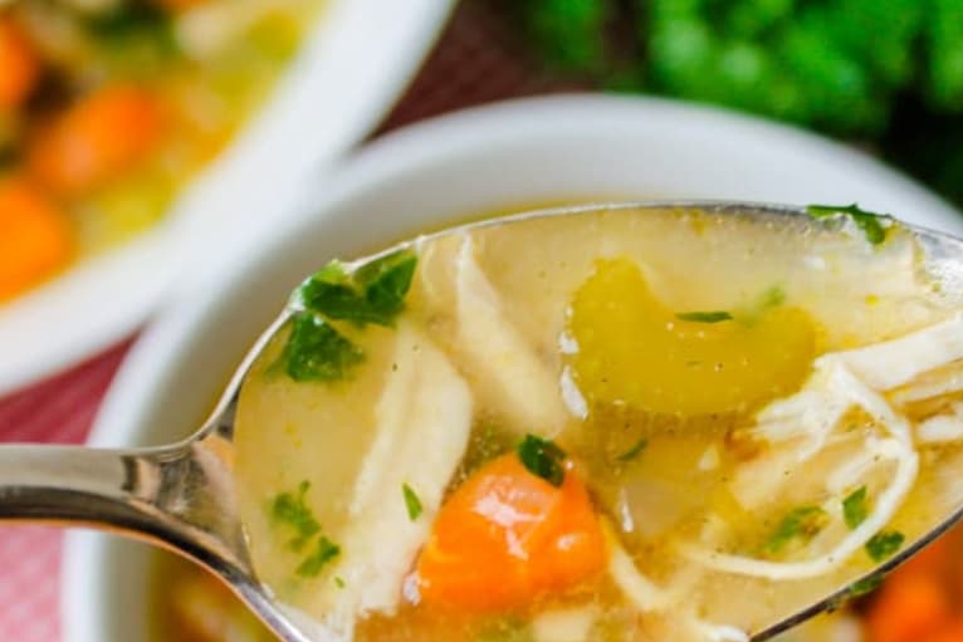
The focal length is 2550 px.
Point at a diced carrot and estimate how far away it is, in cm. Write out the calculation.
Position in the image: (509, 539)
Endpoints: (415, 573), (595, 511)
Size in pixels = √((595 - 415)² + (573 - 511)²) = 190 px
Physical size ≈ 1.4 cm
Distance = focal length × physical size / size in pixels = 2550 × 1.4 / 190 = 18.8 cm
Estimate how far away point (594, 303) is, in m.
0.196
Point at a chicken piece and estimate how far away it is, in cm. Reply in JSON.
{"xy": [392, 465], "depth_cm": 19.6}
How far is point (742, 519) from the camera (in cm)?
19.5
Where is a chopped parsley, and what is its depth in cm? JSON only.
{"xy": [361, 289], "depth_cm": 19.6}
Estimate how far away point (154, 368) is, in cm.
23.7
